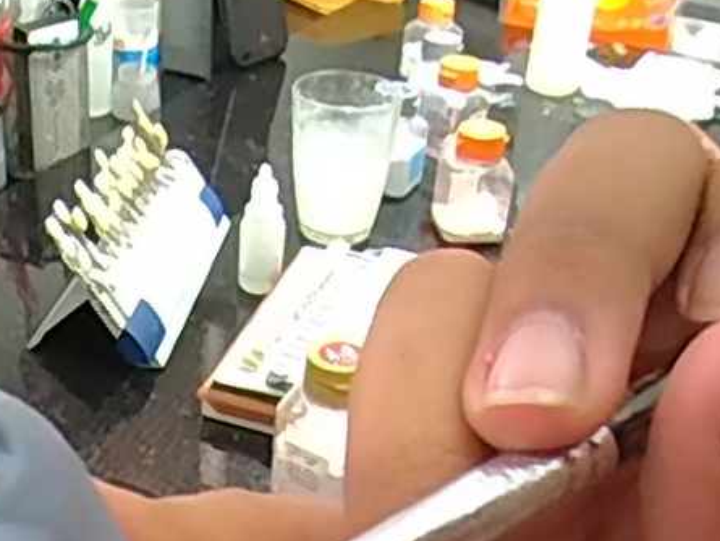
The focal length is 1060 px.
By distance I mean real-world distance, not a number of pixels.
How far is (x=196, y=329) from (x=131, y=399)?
6.4 cm

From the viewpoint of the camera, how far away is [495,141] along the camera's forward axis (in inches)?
25.36

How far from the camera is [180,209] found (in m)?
0.613

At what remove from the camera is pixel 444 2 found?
907 millimetres

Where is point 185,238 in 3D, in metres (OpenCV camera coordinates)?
(-0.100, -0.018, 0.598)

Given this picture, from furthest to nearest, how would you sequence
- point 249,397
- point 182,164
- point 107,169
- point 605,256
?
point 182,164 > point 107,169 > point 249,397 > point 605,256

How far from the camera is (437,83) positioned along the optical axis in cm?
78.5

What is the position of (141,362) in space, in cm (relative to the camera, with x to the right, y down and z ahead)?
(-10.7, 4.5, 51.4)

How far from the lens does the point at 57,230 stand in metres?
0.492

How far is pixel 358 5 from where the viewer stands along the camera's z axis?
1184 millimetres

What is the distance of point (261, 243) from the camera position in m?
0.586

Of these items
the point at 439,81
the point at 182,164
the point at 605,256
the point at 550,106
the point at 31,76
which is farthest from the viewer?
the point at 550,106

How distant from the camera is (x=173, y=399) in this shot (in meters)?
0.505

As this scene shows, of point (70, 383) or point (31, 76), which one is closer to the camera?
point (70, 383)

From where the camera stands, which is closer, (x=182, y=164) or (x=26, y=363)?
(x=26, y=363)

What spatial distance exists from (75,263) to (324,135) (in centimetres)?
19.4

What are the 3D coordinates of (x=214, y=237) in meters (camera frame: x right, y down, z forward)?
(-0.088, -0.020, 0.635)

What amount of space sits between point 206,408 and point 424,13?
1.726 ft

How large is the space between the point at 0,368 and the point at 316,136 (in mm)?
225

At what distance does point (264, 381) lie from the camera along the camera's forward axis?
48.7 cm

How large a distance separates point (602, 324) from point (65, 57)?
2.204ft

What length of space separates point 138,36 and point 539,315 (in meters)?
0.816

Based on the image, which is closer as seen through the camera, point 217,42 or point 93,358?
point 93,358
